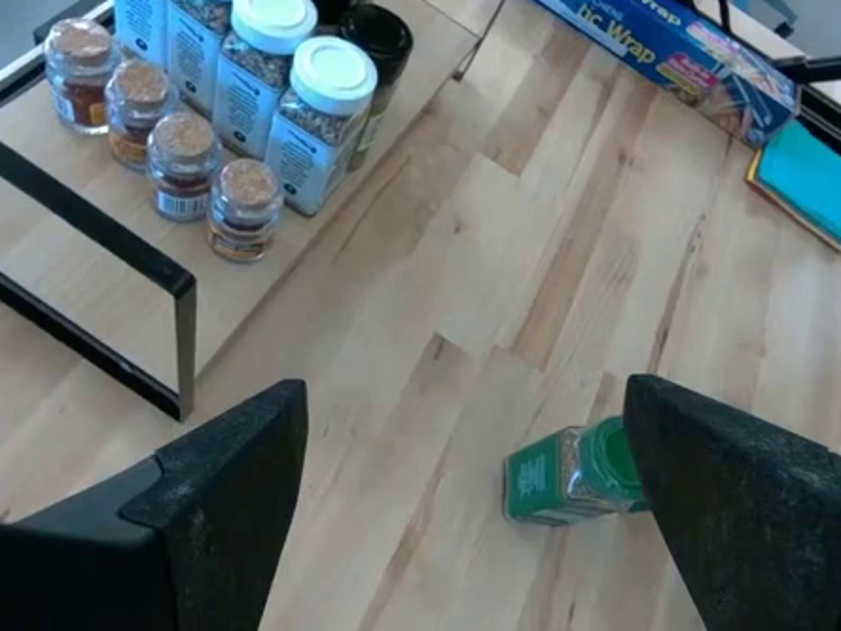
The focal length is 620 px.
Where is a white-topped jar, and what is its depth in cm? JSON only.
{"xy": [334, 74], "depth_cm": 32.0}
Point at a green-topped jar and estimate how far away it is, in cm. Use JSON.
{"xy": [571, 476], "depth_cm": 33.5}
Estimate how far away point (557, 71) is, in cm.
63.8
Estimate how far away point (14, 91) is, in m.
0.41
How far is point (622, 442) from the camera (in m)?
0.32
